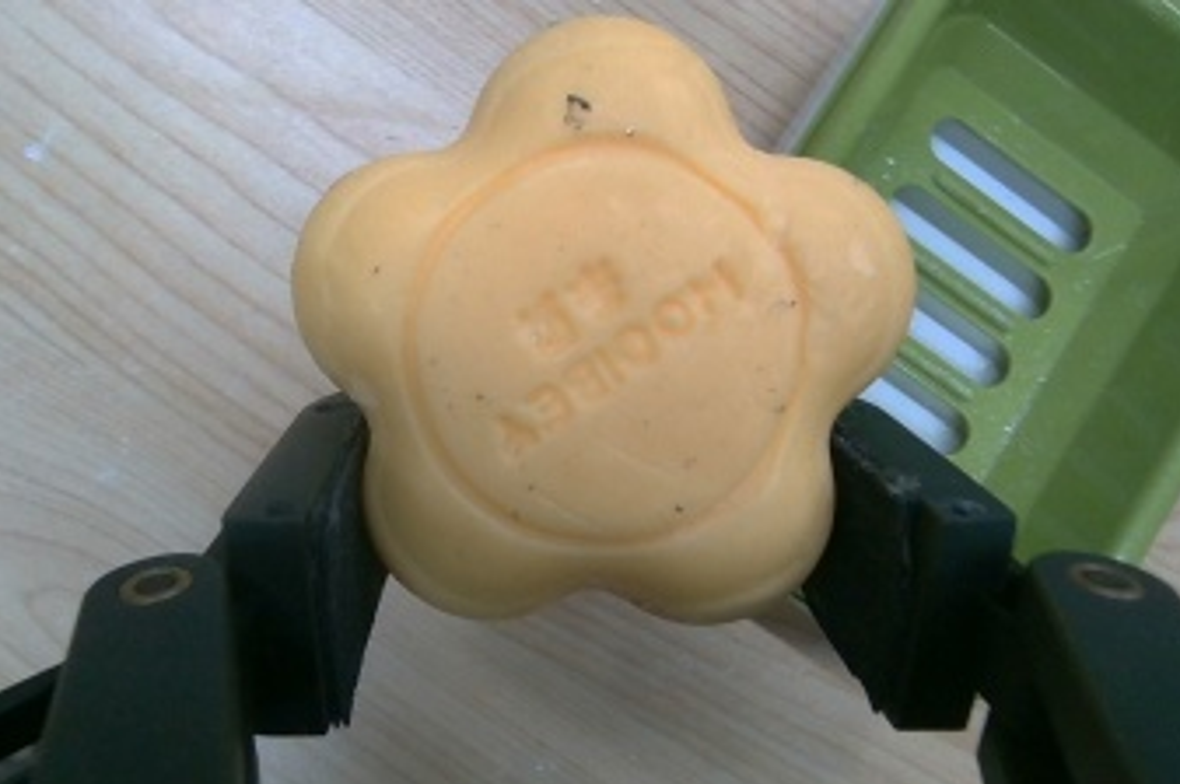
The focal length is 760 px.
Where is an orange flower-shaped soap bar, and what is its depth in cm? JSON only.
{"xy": [607, 288], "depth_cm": 7.1}
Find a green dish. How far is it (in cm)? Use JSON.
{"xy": [1059, 127], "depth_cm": 16.4}
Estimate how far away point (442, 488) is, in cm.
7.6
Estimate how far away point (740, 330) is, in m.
0.07
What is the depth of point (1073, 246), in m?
0.17
